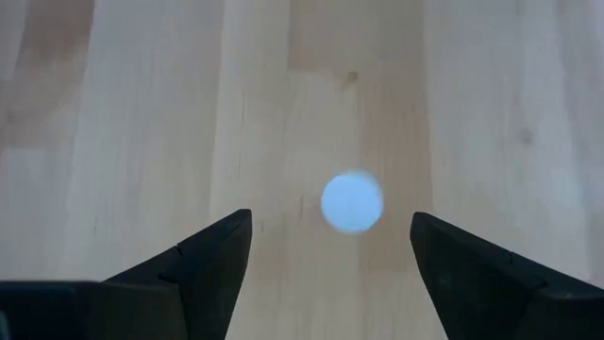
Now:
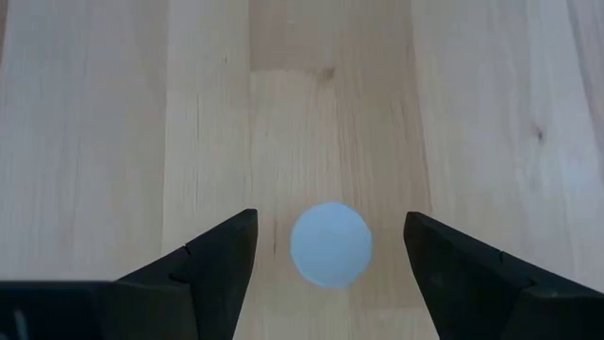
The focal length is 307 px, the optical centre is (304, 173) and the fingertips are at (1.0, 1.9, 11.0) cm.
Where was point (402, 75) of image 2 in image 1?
[413, 82]
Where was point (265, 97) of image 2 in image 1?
[299, 96]
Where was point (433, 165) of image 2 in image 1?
[436, 164]
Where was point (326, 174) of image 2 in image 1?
[346, 166]
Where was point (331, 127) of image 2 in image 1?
[352, 125]
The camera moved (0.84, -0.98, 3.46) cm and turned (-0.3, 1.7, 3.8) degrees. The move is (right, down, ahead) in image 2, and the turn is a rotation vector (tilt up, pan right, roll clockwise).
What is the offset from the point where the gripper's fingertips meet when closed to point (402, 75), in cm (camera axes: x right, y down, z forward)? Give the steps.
Match in image 1: (413, 82)
Lens distortion: small
With the camera's turn undone = (413, 82) rotated by (0.3, -1.7, -3.8) degrees = (397, 74)
Shift in x = 397 - 402 = -5 px, too small to triangulate
Depth by eye: about 17.2 cm
Right of the camera = (x - centre x) * depth / focal length = (402 - 304) * 17.2 / 307 = 5.5 cm
Down from the camera = (y - centre y) * depth / focal length = (75 - 173) * 17.2 / 307 = -5.5 cm
From the fingertips = (right, down, depth) - fingertips = (5.5, -5.5, 17.2) - (1.0, 1.9, 11.0) = (4.5, -7.4, 6.2) cm
Would the fingertips close on that exact spot? no
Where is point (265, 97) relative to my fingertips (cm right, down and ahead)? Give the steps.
Match in image 1: (299, 96)
Lens distortion: small
With the camera's turn undone = (299, 96) rotated by (0.3, -1.7, -3.8) degrees = (285, 95)
Shift in x = 285 - 265 = 20 px
Pixels from centre = 285 - 304 = -19 px
Depth = (focal length * move right - pixels from centre * move ahead) / shift = (307 * 0.84 - (-19) * 3.46) / 20 = (257.88 - (-65.74)) / 20 = 323.62 / 20 = 16.2 cm
Right of the camera = (x - centre x) * depth / focal length = (265 - 304) * 16.2 / 307 = -2.1 cm
Down from the camera = (y - centre y) * depth / focal length = (97 - 173) * 16.2 / 307 = -4.0 cm
From the fingertips = (right, down, depth) - fingertips = (-2.1, -4.0, 16.2) - (1.0, 1.9, 11.0) = (-3.1, -5.9, 5.2) cm
Would the fingertips close on that exact spot? no
